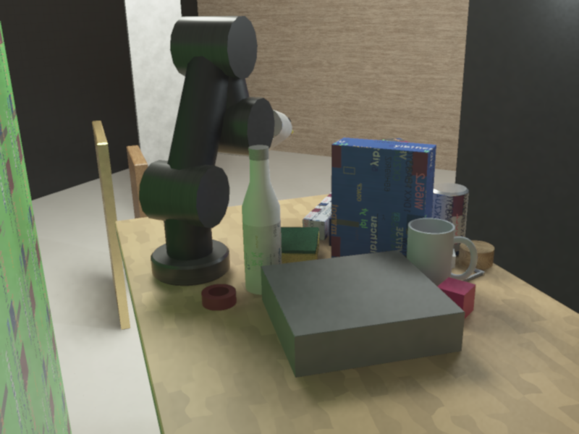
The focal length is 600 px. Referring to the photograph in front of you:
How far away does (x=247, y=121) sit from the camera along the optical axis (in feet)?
3.222

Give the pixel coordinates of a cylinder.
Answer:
(483,254)

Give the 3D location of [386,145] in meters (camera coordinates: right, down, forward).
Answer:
(0.158, -0.116, 0.970)

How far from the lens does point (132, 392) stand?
1.954m

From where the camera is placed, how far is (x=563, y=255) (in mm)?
1230

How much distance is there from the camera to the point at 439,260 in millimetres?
898

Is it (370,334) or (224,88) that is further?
(224,88)

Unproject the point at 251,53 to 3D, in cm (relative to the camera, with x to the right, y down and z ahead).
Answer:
(-6.5, -28.0, 102.1)

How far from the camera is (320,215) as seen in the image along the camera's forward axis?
1.170 m

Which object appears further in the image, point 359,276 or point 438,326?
point 359,276

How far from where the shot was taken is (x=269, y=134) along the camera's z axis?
3.476 feet

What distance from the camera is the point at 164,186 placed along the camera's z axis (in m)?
0.947

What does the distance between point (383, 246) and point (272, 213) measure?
0.218 metres

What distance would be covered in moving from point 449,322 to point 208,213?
41.4cm

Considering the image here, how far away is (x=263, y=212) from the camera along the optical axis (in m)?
0.897

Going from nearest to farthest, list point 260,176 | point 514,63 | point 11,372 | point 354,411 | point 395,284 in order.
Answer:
point 354,411
point 11,372
point 395,284
point 260,176
point 514,63

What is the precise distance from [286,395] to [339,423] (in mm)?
77

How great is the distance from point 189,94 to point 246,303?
1.154ft

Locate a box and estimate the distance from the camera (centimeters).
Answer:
(378, 194), 97.9 centimeters
